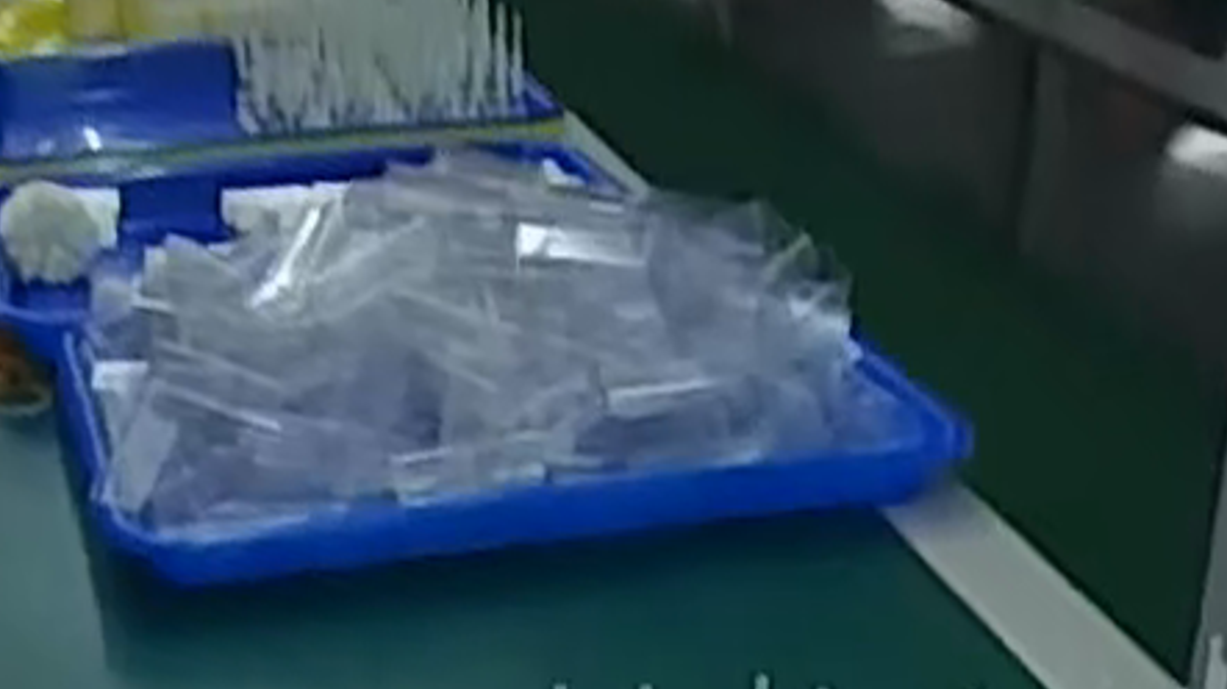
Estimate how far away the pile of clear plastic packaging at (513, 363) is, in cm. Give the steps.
Edge pixels: (95, 373), (837, 275)
Physical span ≈ 29.8 cm
Apparent span = sqrt((837 - 95)^2 + (373 - 275)^2) = 748 px
Focal length ≈ 2140 px
Distance from the camera = focal length * physical span / apparent span = 2140 * 29.8 / 748 = 85.3 cm
